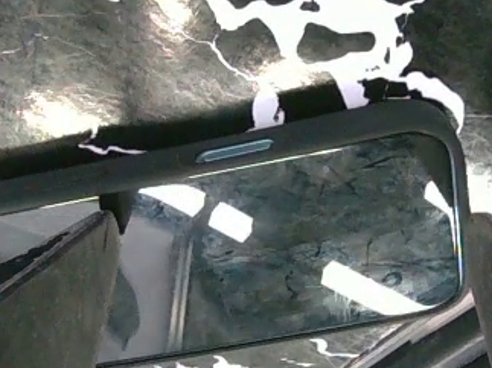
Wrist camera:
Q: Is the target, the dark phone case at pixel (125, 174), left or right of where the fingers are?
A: Left!
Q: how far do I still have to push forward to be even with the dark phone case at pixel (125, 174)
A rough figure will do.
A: The dark phone case at pixel (125, 174) is 1 cm ahead.
